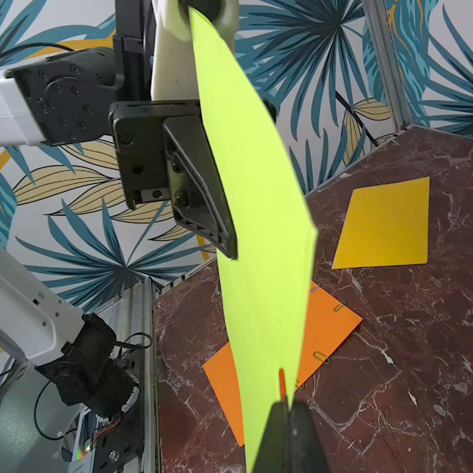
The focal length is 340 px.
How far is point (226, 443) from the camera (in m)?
0.412
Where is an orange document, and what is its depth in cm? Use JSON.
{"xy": [330, 321], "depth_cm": 48.1}
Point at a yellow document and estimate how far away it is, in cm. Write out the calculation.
Location: (383, 237)
Edges: (343, 225), (427, 220)
Size in the image = √((427 - 343)² + (225 - 220)²) = 84 px
Real size ≈ 14.7 cm
Depth = focal length × real size / size in the image = 340 × 14.7 / 84 = 59.5 cm
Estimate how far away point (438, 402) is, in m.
0.349
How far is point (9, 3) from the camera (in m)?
0.542
